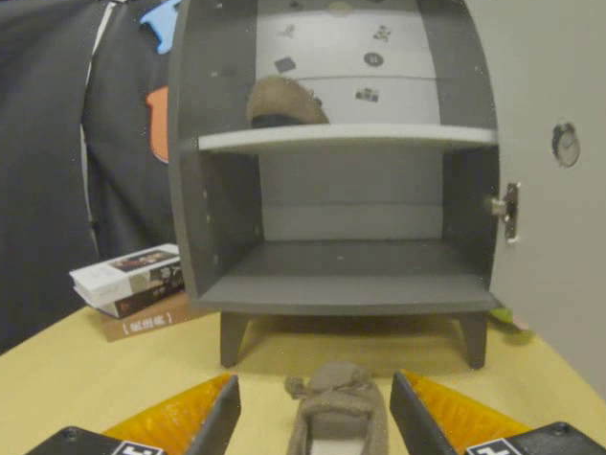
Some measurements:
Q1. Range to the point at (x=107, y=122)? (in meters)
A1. 0.782m

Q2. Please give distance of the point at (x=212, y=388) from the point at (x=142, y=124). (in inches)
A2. 35.9in

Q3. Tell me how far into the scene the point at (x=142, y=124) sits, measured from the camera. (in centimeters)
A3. 79.2cm

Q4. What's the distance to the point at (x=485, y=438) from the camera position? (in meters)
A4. 0.067m

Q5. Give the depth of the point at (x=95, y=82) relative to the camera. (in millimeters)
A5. 757mm

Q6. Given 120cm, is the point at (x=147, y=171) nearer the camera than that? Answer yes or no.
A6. Yes

